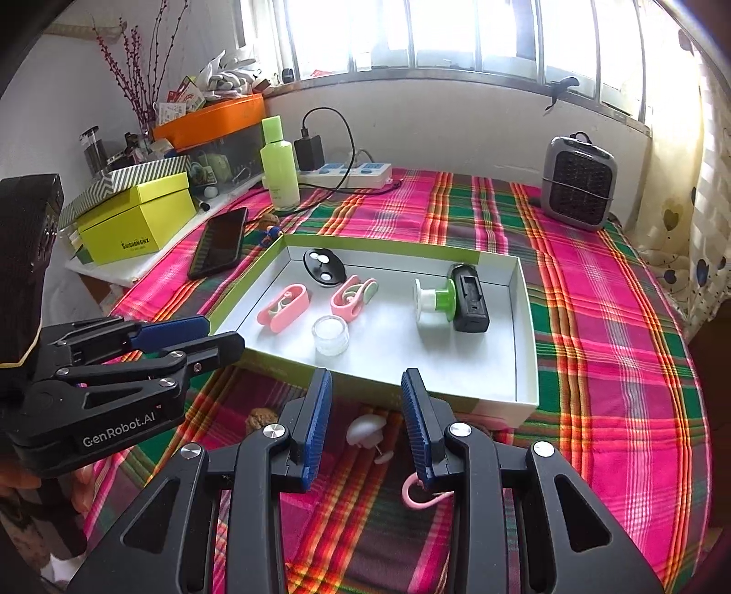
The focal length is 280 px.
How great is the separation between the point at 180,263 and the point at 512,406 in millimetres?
431

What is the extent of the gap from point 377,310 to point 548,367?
0.15 m

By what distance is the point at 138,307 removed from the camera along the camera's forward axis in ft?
0.94

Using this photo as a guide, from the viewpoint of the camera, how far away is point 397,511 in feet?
0.43

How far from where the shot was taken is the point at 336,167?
1.597 feet

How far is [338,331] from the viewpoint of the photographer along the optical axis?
20.6cm

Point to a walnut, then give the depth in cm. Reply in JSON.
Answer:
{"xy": [262, 418], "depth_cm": 15.6}

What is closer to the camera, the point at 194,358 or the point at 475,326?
the point at 194,358

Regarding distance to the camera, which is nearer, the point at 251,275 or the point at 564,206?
the point at 251,275

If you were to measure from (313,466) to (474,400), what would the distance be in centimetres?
10.2

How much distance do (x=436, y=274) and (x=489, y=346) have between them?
9.3cm

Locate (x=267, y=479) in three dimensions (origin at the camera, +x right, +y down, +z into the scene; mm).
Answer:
(-24, 44, 58)

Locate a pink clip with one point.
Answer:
(418, 496)

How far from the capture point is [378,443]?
0.495 feet

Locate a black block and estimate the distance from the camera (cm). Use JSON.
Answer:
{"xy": [469, 299], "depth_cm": 21.2}

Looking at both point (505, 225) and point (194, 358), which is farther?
point (505, 225)

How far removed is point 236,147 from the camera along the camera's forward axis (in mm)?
529

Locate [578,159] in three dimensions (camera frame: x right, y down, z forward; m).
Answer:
(0.299, -0.205, 0.263)

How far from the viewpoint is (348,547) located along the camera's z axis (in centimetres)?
11.5

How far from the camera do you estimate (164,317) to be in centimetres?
27.0
